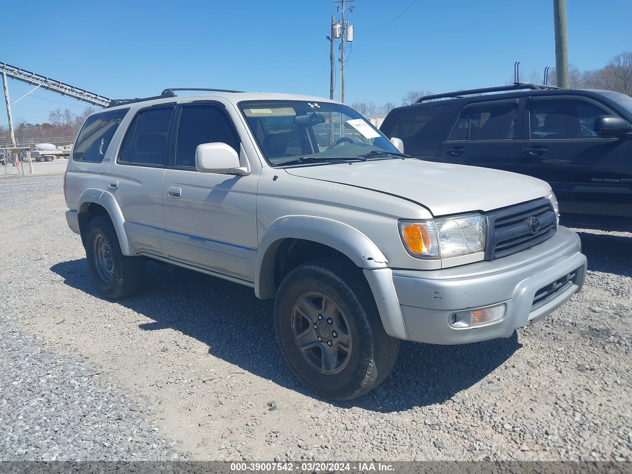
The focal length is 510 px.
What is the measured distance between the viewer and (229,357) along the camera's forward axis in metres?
3.94

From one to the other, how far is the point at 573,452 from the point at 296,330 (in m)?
1.74

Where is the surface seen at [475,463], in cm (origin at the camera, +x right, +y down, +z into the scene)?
(81, 116, 258)

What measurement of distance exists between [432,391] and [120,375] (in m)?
2.23

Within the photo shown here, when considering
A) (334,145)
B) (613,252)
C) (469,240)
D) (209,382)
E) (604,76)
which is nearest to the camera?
(469,240)

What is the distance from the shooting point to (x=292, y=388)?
136 inches

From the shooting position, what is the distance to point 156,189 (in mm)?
4488

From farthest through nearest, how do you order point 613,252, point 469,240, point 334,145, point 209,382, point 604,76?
point 604,76
point 613,252
point 334,145
point 209,382
point 469,240

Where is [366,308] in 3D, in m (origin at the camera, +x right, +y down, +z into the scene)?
(0.29, 0.41, 2.94)

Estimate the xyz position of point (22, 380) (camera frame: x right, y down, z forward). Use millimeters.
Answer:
(-2130, 1046, 3676)

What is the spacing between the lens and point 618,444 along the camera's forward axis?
263 cm

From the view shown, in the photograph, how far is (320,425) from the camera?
301 cm

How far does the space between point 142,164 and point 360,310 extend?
2.86 metres

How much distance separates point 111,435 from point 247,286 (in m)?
2.39

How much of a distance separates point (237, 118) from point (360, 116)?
1.44m

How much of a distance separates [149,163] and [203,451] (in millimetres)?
2845

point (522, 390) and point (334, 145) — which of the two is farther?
point (334, 145)

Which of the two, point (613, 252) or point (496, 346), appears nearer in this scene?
point (496, 346)

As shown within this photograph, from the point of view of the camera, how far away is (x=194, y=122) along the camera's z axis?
14.3 feet

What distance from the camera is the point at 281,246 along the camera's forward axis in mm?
3584

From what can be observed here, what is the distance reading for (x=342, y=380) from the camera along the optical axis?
3135 millimetres

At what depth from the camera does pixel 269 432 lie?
2.95 m
